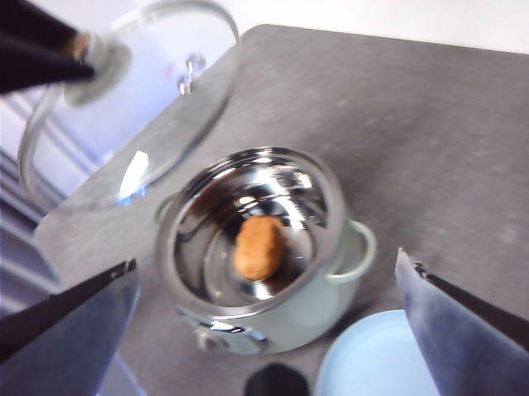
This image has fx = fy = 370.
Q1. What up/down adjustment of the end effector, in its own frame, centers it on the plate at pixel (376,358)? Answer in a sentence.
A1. Go 254 mm down.

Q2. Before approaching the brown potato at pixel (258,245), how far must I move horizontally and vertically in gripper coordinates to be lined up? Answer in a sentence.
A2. To line the gripper up with the brown potato at pixel (258,245) in its own frame, it should move 15 mm to the left and 147 mm down.

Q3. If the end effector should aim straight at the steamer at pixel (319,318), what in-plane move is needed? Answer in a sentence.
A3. Translate 55 mm to the right and 206 mm down.

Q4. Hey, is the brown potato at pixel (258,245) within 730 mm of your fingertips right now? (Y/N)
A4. Y

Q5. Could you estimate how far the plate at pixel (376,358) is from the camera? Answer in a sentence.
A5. I'd estimate 426 mm.

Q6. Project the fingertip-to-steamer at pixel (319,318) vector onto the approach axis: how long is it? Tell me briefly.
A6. 224 mm or so.

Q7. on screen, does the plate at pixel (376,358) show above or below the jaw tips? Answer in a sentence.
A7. The plate at pixel (376,358) appears below the jaw tips in the image.

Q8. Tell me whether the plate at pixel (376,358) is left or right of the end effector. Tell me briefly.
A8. Should be right.

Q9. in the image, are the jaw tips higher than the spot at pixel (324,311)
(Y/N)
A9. Y.

